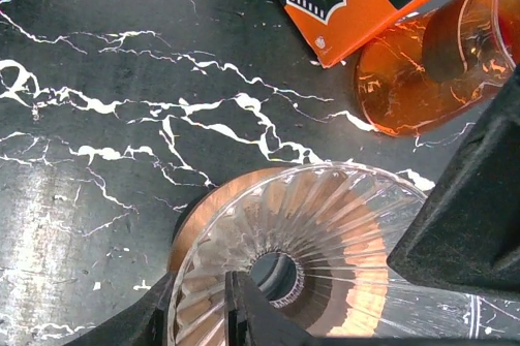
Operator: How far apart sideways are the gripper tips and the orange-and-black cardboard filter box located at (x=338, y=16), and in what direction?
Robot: It comes to 86 mm right.
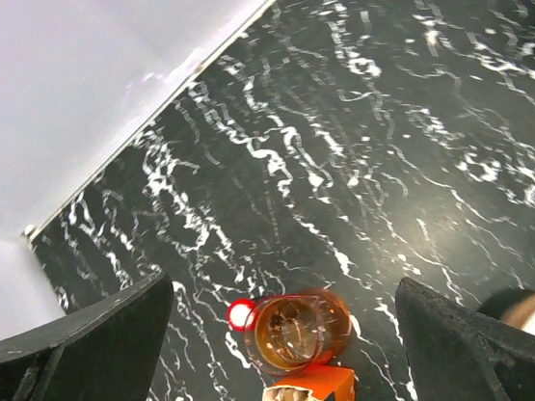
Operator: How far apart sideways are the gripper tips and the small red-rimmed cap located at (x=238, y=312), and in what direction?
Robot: It comes to 50 mm left.
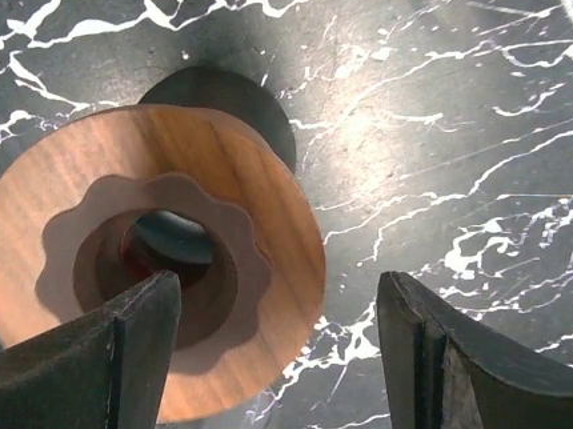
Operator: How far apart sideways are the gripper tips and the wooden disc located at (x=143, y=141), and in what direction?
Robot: It comes to 34 mm left.
